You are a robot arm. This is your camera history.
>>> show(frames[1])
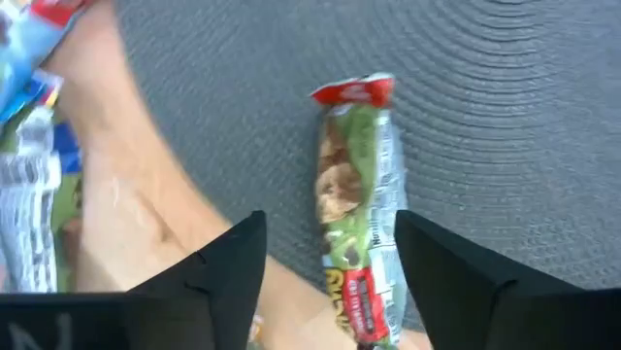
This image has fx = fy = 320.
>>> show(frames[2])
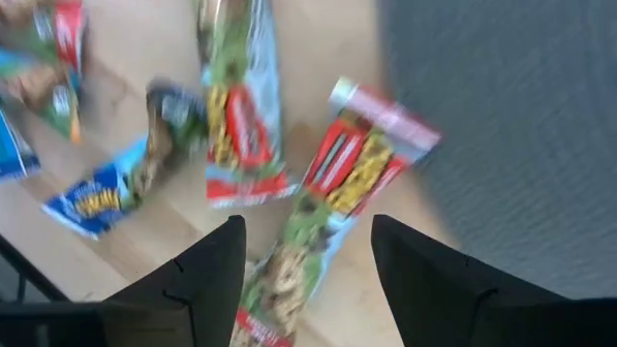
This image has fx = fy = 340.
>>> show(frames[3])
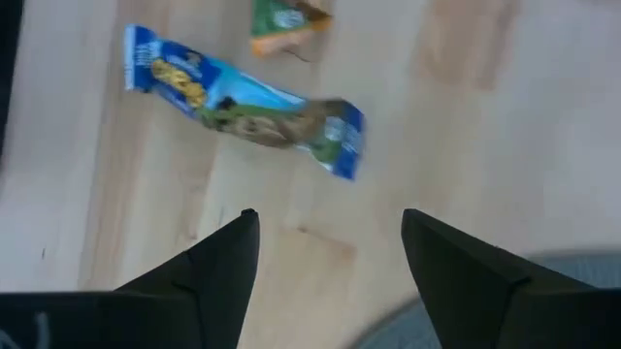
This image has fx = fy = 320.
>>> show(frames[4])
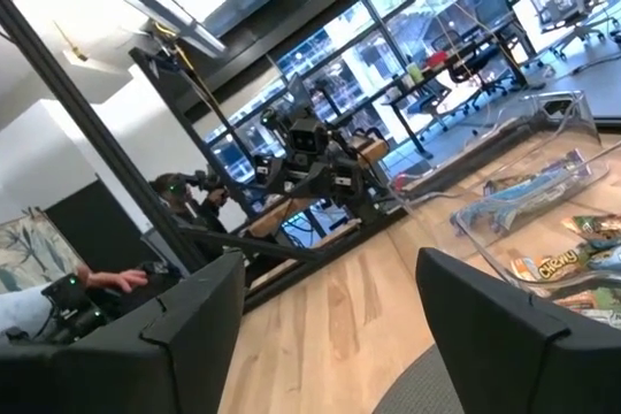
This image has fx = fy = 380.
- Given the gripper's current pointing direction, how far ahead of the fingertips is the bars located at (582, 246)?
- About 20.1 centimetres.
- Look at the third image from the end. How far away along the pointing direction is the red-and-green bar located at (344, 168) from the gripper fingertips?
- About 2.8 centimetres.
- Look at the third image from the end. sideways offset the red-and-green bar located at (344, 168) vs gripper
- Right by 1.3 centimetres.
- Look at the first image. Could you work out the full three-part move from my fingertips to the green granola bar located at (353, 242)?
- Right by 0.8 centimetres, down by 1.7 centimetres, forward by 1.7 centimetres.
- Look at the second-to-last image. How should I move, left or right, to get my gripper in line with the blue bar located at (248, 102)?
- Left.
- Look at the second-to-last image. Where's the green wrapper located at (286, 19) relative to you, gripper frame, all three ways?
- Left by 2.1 centimetres, up by 7.2 centimetres, forward by 7.4 centimetres.
